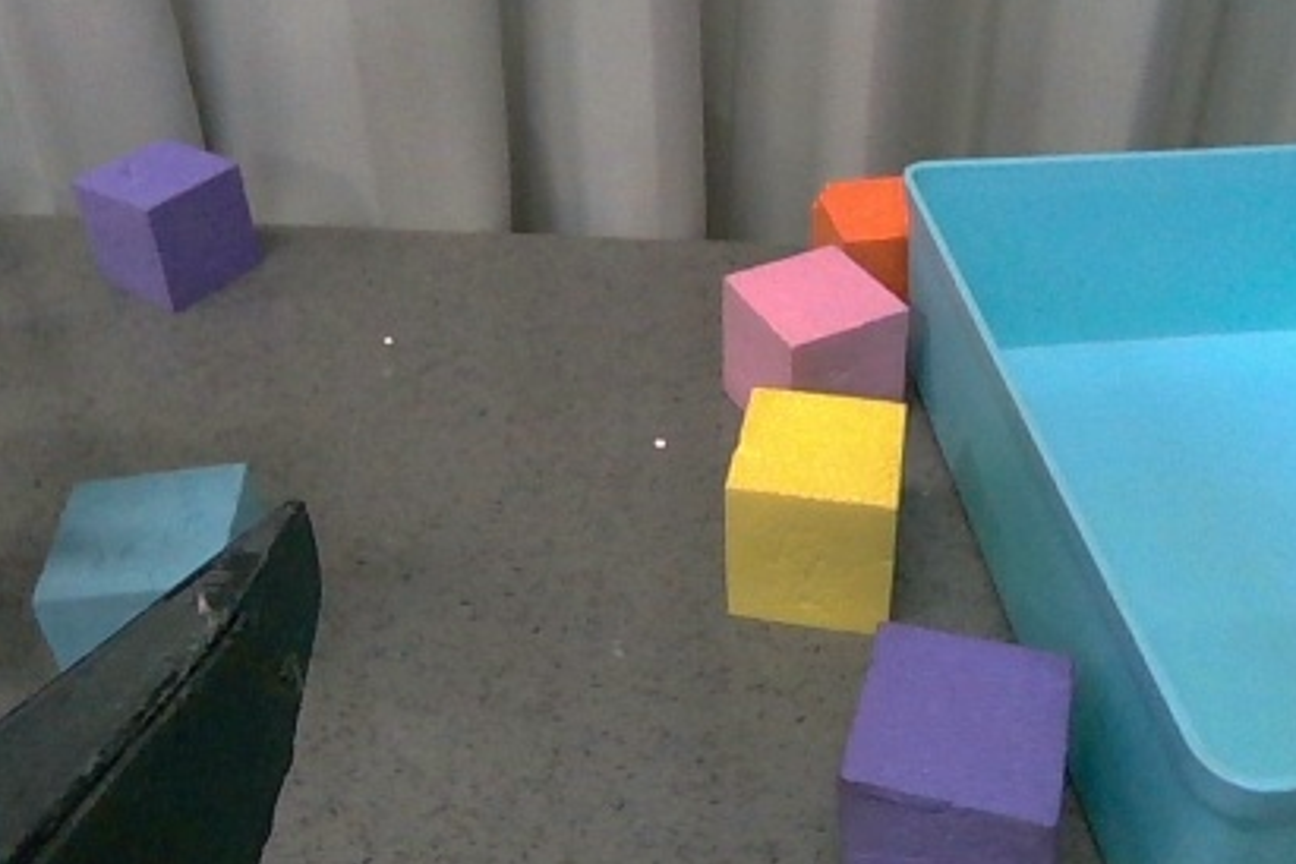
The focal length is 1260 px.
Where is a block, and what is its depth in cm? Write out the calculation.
Pixel: (950, 783)
Opposite edges: (839, 780), (1062, 799)
Apparent span = √((1062 - 839)² + (799 - 780)²) = 224 px
True span ≈ 5.8 cm
Depth = focal length · true span / apparent span = 1260 · 5.8 / 224 = 32.6 cm
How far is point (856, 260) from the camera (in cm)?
58.7
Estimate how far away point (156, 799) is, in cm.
7.4
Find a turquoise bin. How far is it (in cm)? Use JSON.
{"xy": [1190, 351], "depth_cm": 60.4}
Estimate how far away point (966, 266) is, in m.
0.58
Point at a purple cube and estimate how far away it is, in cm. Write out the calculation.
Pixel: (168, 216)
Opposite edges: (93, 251), (245, 200)
Apparent span = √((245 - 93)² + (251 - 200)²) = 160 px
True span ≈ 8.1 cm
Depth = focal length · true span / apparent span = 1260 · 8.1 / 160 = 63.8 cm
